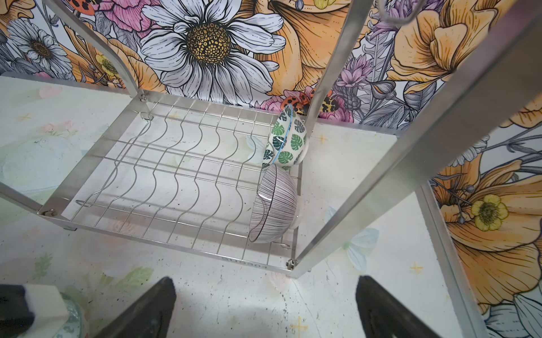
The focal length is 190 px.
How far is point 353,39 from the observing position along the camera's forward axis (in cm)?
21.6

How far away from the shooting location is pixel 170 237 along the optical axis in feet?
1.07

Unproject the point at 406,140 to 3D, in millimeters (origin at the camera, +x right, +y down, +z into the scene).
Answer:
(58, -15, 78)

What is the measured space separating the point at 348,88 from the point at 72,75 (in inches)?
29.80

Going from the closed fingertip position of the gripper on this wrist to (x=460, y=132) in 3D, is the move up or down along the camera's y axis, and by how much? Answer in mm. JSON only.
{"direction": "up", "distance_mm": 66}

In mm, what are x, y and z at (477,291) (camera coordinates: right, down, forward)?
(398, 197, 354)

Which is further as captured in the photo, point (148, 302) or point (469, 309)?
point (469, 309)

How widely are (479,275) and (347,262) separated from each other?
264mm

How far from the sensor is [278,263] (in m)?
0.32

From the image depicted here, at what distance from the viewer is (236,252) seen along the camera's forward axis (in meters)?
0.32

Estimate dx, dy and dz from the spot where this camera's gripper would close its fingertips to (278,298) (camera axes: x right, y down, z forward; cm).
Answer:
(2.1, 12.2, 19.9)

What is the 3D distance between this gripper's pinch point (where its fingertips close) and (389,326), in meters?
0.05

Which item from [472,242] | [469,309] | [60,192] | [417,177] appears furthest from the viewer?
[472,242]

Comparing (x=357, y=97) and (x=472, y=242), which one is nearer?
(x=472, y=242)

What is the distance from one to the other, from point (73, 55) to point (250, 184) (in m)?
0.57

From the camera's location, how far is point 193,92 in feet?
1.74

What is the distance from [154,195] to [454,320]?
1.786ft

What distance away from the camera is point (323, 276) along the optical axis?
0.31 m

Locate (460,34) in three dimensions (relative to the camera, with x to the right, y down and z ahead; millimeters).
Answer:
(370, -258, 360)

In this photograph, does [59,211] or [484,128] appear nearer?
[484,128]

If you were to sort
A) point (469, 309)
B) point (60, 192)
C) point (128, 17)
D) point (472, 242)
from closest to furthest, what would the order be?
point (60, 192) → point (469, 309) → point (472, 242) → point (128, 17)

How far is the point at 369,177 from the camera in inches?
4.02

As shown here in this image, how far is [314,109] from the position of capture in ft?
1.17

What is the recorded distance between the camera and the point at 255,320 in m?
0.28

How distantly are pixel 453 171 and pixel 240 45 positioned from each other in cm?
55.2

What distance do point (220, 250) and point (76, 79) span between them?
64.5 centimetres

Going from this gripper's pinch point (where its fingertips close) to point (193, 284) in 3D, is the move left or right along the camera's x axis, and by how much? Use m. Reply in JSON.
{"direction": "left", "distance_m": 0.110}
